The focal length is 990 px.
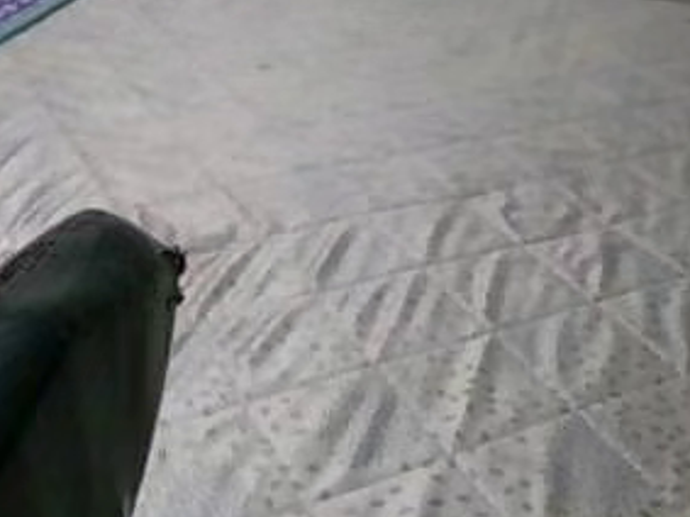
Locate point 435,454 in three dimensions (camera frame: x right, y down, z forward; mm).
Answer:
(57, 121, 617)

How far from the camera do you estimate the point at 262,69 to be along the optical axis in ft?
3.704

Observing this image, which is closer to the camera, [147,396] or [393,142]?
[147,396]

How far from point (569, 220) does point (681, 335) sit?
0.555 feet

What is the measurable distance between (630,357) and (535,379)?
0.247ft

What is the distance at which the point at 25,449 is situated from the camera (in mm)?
68

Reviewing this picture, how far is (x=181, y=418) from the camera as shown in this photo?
64.6 centimetres

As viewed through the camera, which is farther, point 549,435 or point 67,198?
point 67,198

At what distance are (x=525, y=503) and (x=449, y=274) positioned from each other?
9.45 inches

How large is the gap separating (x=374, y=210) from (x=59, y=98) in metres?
0.399

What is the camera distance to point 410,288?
0.765 metres

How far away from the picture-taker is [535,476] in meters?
0.600

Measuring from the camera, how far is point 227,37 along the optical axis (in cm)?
121.0

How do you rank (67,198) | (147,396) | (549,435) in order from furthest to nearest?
(67,198) → (549,435) → (147,396)

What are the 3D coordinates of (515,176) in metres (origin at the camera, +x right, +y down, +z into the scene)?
(0.160, -0.076, 0.917)

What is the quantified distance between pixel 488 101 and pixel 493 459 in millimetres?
534

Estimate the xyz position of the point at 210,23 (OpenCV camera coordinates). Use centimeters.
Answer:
(-16.5, -29.4, 125.0)

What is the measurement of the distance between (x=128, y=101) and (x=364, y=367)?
0.502 metres

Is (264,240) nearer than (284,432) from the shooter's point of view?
No

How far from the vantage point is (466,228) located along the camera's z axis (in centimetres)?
83.8

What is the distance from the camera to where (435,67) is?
1139 mm

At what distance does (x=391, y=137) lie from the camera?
0.979m

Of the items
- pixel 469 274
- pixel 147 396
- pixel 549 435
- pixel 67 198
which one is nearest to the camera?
pixel 147 396
